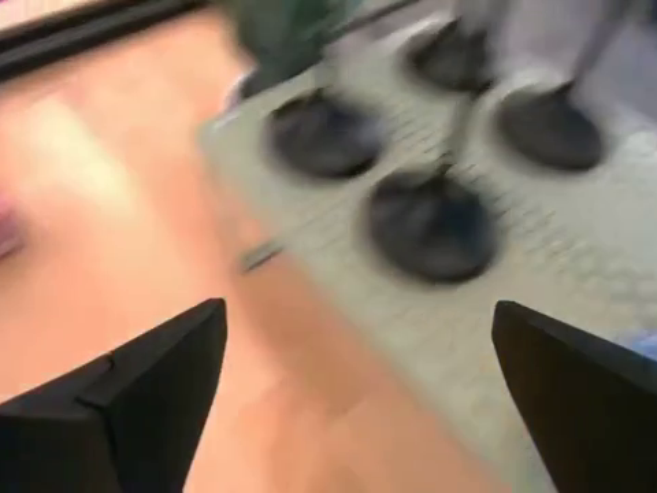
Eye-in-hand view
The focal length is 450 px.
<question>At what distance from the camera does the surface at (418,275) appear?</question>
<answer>7.8 in.</answer>
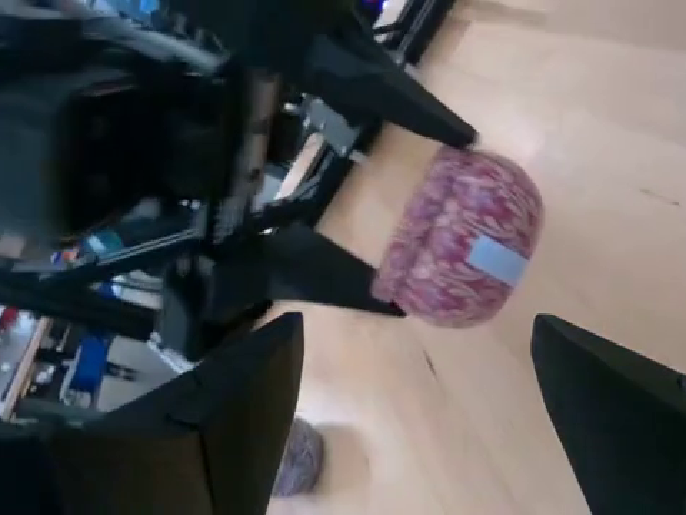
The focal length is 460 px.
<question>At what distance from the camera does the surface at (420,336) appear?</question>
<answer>13.1 in.</answer>
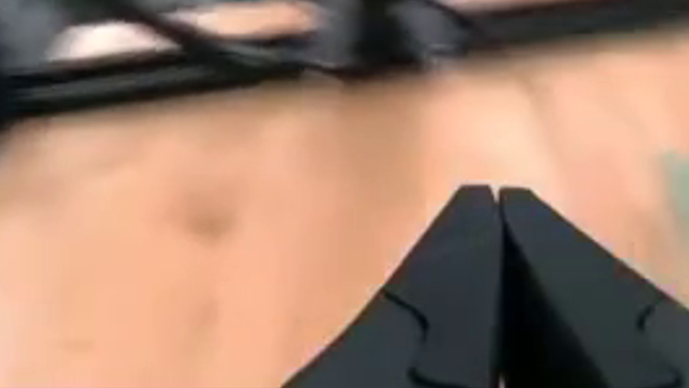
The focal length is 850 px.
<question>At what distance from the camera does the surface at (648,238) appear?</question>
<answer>20.9 in.</answer>
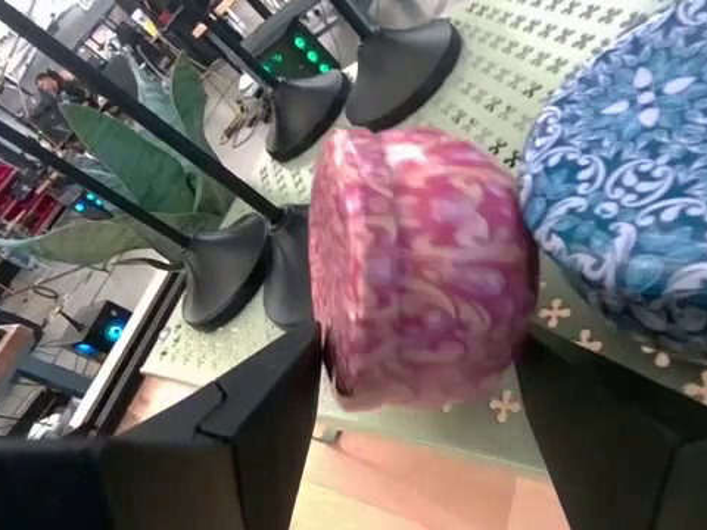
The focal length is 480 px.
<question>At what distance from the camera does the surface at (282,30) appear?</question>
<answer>121.3 in.</answer>
